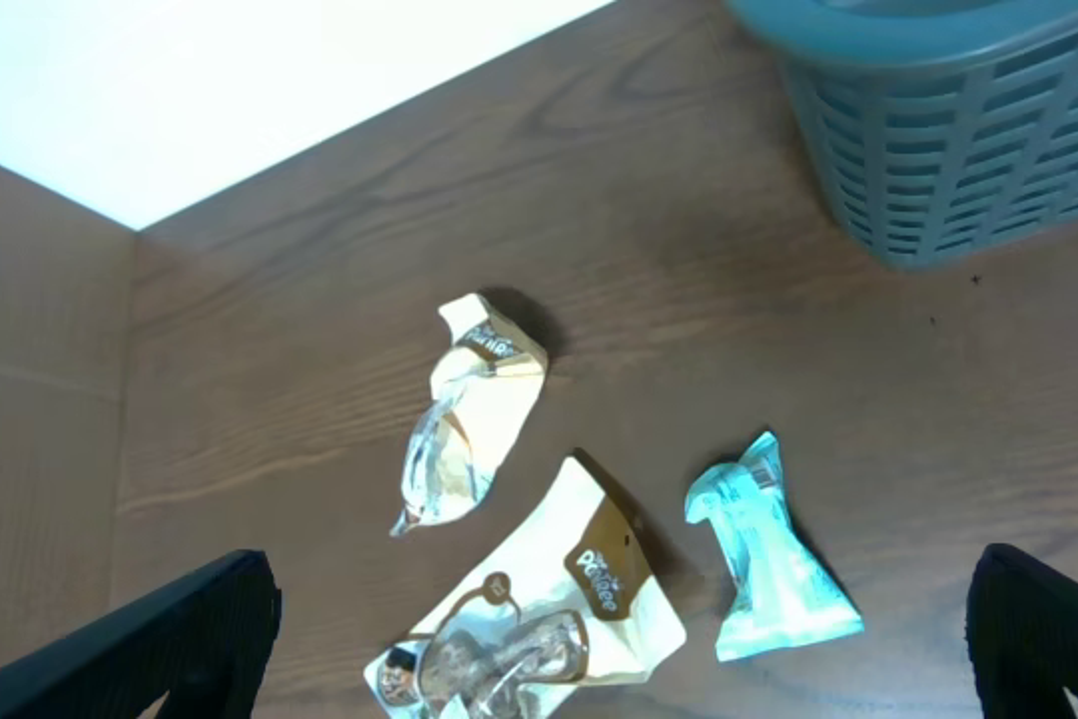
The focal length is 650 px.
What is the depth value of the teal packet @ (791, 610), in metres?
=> 0.374
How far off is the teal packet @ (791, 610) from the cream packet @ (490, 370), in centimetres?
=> 25.7
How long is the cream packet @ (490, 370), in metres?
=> 0.162
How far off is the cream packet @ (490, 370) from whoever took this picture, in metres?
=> 0.481
